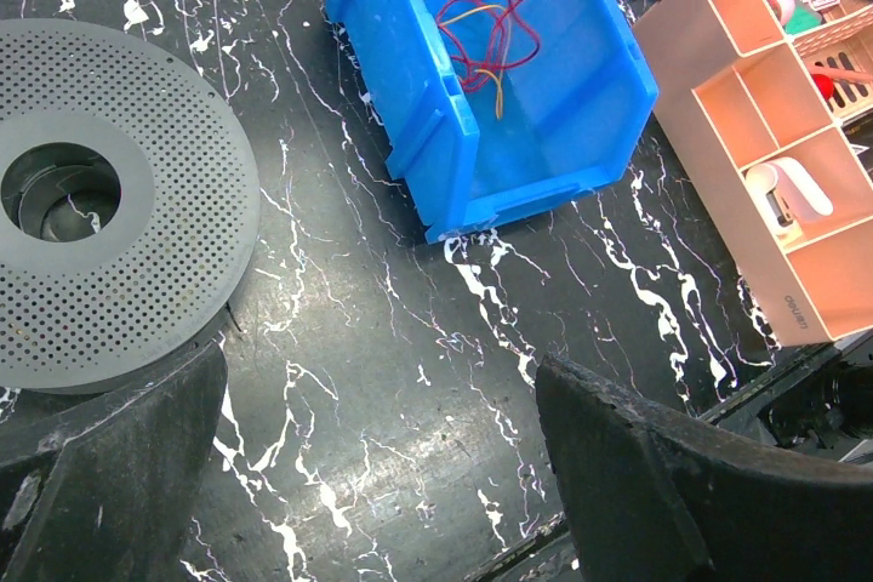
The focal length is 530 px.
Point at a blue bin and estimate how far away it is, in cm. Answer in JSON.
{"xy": [491, 170], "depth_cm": 41.8}
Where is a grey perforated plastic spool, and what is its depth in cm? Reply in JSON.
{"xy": [24, 312], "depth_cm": 24.7}
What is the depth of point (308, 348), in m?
0.348
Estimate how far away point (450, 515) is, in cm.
35.1
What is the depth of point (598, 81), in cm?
36.5
